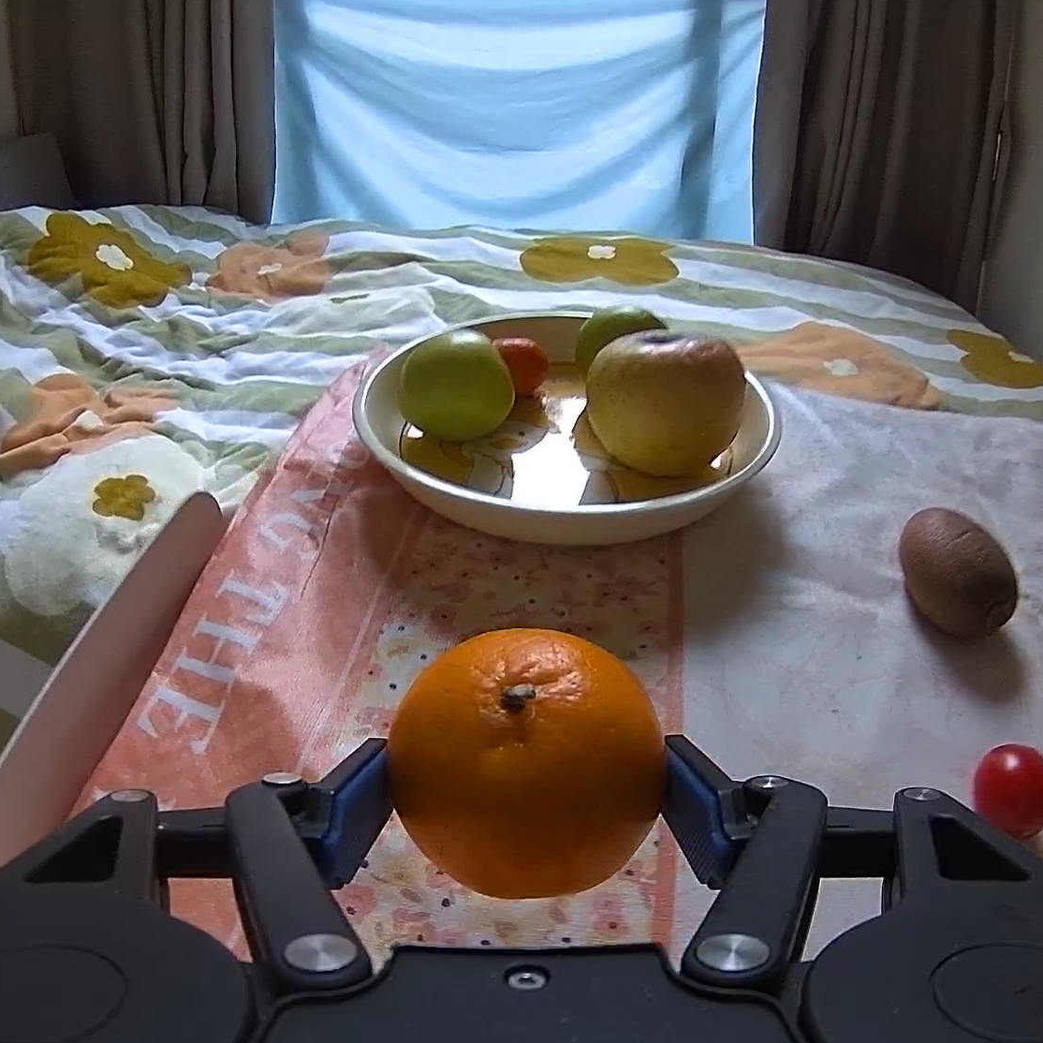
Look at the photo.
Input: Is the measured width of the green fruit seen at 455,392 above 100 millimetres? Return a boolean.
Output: False
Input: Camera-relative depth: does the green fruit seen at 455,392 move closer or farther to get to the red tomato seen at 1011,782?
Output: Closer.
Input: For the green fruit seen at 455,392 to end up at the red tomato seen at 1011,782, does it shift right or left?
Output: Right.
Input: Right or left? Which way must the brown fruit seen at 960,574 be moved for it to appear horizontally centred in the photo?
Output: Left.
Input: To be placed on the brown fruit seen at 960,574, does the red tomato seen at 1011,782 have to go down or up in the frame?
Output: Up.
